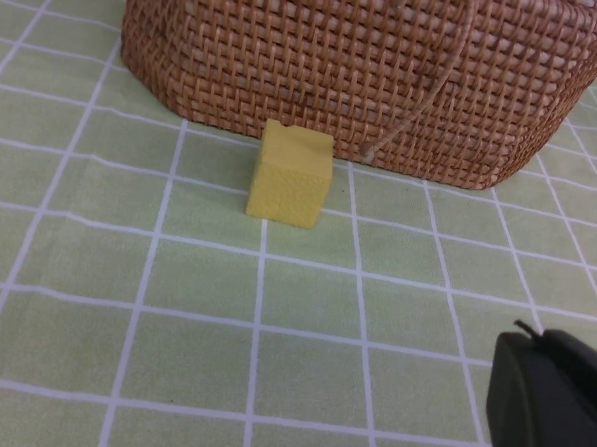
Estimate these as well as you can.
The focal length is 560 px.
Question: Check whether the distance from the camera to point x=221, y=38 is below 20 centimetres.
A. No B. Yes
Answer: A

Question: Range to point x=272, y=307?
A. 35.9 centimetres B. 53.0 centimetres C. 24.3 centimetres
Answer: C

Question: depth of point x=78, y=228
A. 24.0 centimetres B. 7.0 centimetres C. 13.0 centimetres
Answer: A

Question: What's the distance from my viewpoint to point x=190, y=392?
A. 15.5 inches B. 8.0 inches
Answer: B

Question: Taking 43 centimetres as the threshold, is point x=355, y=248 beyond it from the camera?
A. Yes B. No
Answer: B

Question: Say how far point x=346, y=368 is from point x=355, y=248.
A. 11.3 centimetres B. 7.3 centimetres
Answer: B

